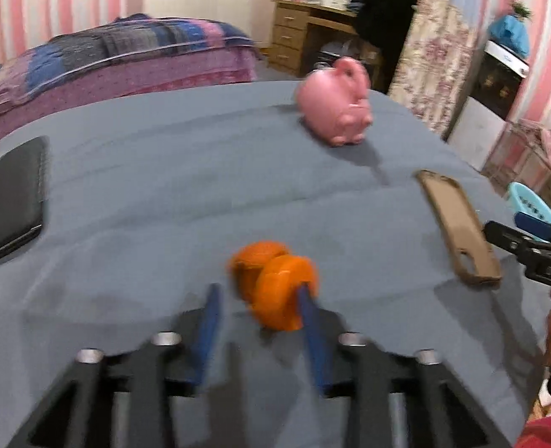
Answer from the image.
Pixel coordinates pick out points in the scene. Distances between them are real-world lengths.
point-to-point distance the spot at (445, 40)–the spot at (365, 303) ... 1388 mm
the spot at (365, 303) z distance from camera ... 159 mm
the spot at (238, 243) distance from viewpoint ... 174 mm
